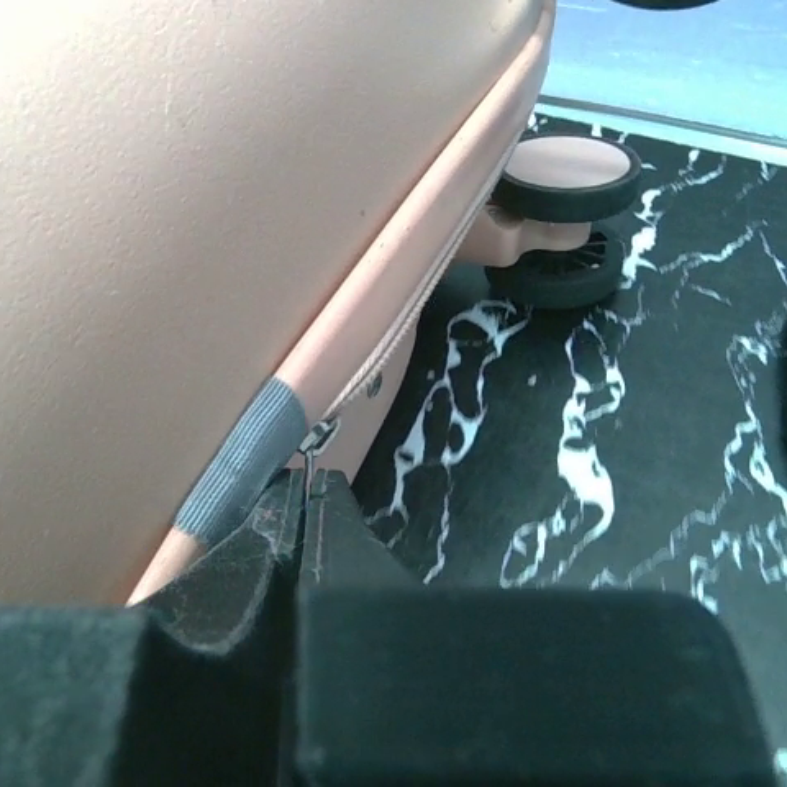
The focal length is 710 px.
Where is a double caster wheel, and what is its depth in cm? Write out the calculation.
Location: (545, 245)
Edge pixels: (532, 305), (565, 135)
Span in pixels = √((565 - 532)² + (305 - 135)²) = 173 px
Real span ≈ 6.2 cm
Distance from the camera = focal length · real span / span in pixels = 710 · 6.2 / 173 = 25.4 cm
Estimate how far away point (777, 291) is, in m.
0.271
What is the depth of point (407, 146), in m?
0.139
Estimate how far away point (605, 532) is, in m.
0.235
